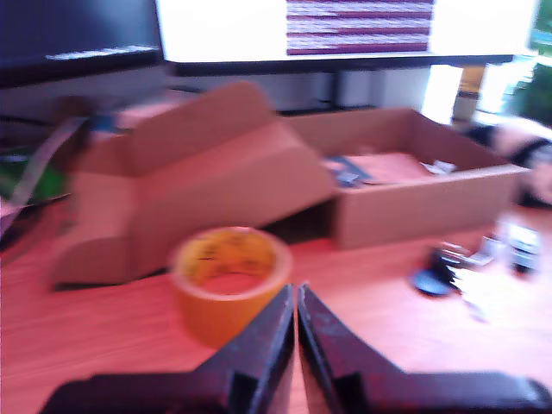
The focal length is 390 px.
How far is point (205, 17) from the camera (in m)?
0.52
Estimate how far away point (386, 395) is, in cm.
5.3
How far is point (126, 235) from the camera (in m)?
0.33
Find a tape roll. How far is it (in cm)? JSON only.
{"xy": [219, 254], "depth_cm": 33.6}
